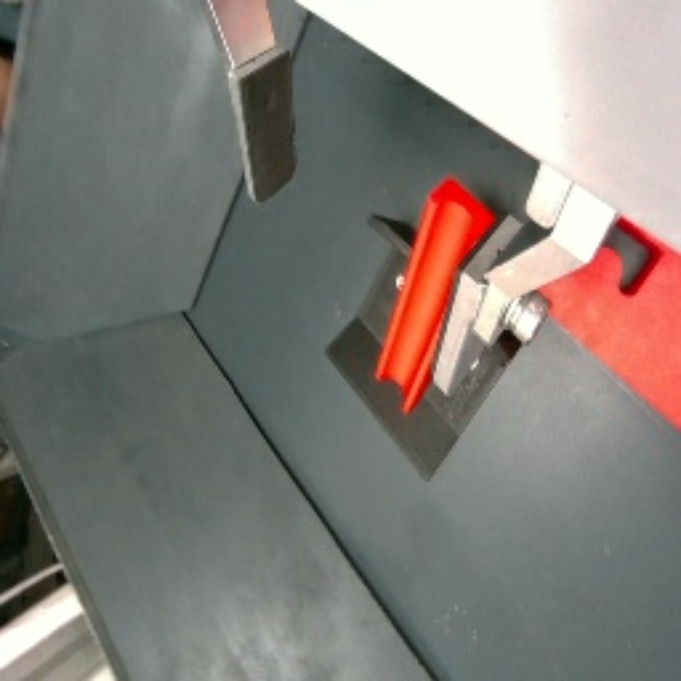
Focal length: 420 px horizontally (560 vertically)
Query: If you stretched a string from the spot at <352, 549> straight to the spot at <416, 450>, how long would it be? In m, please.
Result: 0.129 metres
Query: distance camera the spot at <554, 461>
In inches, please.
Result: 12.4 inches
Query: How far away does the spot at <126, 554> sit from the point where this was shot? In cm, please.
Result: 40.6 centimetres
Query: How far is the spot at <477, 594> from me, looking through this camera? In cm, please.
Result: 35.4 centimetres
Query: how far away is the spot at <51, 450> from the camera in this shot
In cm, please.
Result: 44.2 centimetres
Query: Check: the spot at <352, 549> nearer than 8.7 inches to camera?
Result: no
